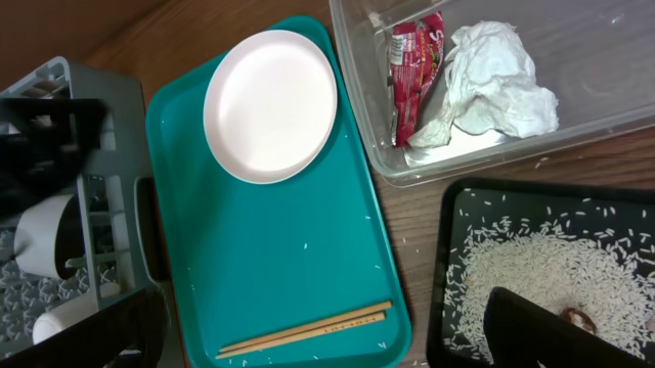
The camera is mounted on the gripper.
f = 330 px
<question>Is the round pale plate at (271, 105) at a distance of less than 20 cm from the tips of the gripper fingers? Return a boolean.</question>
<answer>false</answer>
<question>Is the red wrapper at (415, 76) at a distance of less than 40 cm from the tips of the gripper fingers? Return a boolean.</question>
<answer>true</answer>
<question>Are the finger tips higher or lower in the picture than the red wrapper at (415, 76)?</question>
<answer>lower</answer>
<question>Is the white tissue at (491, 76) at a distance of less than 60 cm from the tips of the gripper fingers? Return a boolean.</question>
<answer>true</answer>
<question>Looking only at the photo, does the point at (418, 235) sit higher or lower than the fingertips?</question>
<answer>higher</answer>
